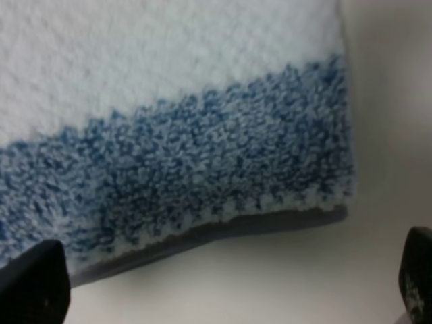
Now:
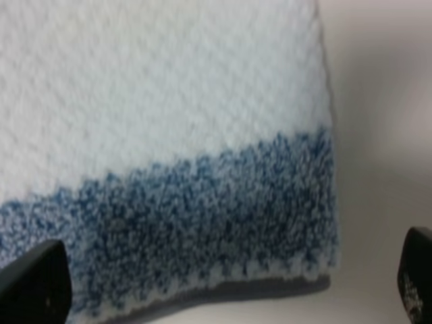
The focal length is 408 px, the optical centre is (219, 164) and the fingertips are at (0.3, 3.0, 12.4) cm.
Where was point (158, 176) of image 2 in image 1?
[164, 112]
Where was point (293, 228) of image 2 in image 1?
[306, 160]
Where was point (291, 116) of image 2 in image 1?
[300, 44]
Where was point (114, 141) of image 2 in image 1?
[116, 78]
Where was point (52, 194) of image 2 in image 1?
[57, 134]
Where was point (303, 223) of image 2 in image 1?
[317, 154]
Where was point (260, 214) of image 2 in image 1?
[272, 147]
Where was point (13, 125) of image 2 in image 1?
[13, 65]
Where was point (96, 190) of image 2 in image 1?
[102, 128]
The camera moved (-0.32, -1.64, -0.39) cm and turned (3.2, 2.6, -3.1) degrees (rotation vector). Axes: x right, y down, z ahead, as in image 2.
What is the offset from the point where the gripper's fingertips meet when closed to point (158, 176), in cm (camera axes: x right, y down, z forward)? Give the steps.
Match in image 1: (164, 112)
Lens distortion: small
Corrected for the turn = (164, 112) rotated by (-3.2, -2.6, 3.1) degrees = (148, 131)
Shift in y = 131 − 176 = -45 px
Pixels from centre = 131 − 164 = -33 px
Depth = (focal length × move down − pixels from centre × move ahead) ÷ shift = (408 × (-1.64) − (-33) × (-0.39)) ÷ (-45) = (-669.12 − 12.87) ÷ (-45) = -681.99 ÷ (-45) = 15.2 cm
Right of the camera = (x − centre x) × depth ÷ focal length = (158 − 219) × 15.2 ÷ 408 = -2.3 cm
Down from the camera = (y − centre y) × depth ÷ focal length = (176 − 164) × 15.2 ÷ 408 = 0.4 cm
Offset = (right, down, depth) − fingertips = (-2.3, 0.4, 15.2) − (0.3, 3.0, 12.4) = (-2.6, -2.6, 2.8) cm
If I closed now, would that point be between the fingertips? no
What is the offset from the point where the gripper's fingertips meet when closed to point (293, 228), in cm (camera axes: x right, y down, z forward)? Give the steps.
Match in image 1: (306, 160)
Lens distortion: small
Corrected for the turn = (306, 160) rotated by (-3.2, -2.6, 3.1) degrees = (286, 187)
Shift in y = 187 − 228 = -41 px
Pixels from centre = 187 − 164 = 23 px
Depth = (focal length × move down − pixels from centre × move ahead) ÷ shift = (408 × (-1.64) − 23 × (-0.39)) ÷ (-41) = (-669.12 − (-8.97)) ÷ (-41) = -660.15 ÷ (-41) = 16.1 cm
Right of the camera = (x − centre x) × depth ÷ focal length = (293 − 219) × 16.1 ÷ 408 = 2.9 cm
Down from the camera = (y − centre y) × depth ÷ focal length = (228 − 164) × 16.1 ÷ 408 = 2.5 cm
Offset = (right, down, depth) − fingertips = (2.9, 2.5, 16.1) − (0.3, 3.0, 12.4) = (2.6, -0.5, 3.7) cm
If I closed now, would that point be between the fingertips? no
